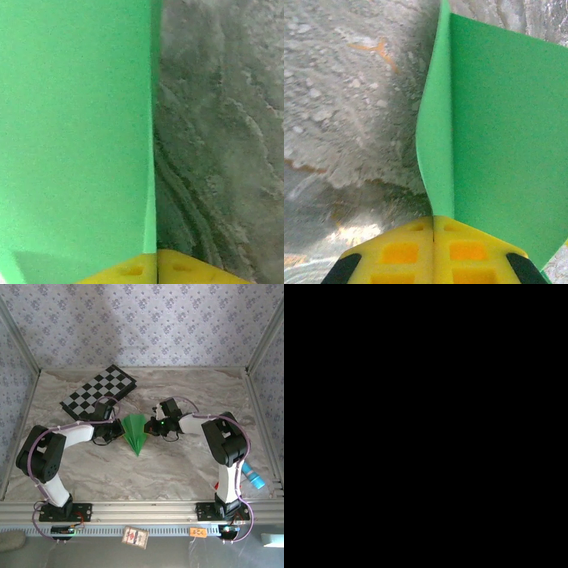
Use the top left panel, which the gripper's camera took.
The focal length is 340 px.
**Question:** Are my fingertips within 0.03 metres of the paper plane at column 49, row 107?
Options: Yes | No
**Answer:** No

